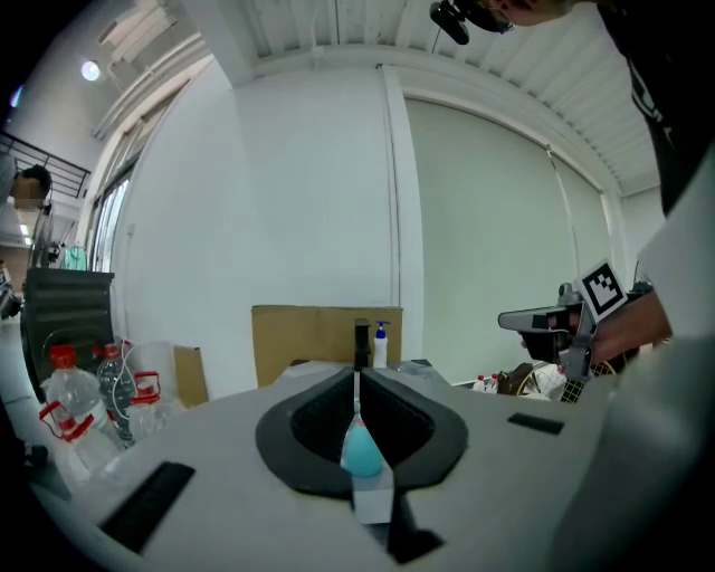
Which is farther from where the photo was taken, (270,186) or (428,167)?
(428,167)

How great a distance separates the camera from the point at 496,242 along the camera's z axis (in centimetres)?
80.9

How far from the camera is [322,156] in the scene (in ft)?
2.184

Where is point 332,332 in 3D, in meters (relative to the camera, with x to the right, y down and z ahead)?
(-0.091, 0.185, 0.636)

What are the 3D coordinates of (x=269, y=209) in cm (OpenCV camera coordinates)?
(-37.7, -33.1, 65.6)

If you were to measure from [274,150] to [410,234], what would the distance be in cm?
78.4

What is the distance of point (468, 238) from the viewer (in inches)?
31.69

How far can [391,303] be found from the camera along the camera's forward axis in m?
0.661

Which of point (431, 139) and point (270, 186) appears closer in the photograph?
point (270, 186)

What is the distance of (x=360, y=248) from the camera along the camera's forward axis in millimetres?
663

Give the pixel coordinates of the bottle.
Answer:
(359, 447)

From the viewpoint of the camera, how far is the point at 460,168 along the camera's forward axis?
0.809 metres

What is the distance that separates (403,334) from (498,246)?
0.801m

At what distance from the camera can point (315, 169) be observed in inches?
26.14

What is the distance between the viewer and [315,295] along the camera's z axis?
65.4 cm

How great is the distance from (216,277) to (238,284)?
13.5cm

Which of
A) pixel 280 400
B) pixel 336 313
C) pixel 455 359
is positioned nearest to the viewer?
pixel 280 400

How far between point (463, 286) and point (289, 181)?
39.15 inches
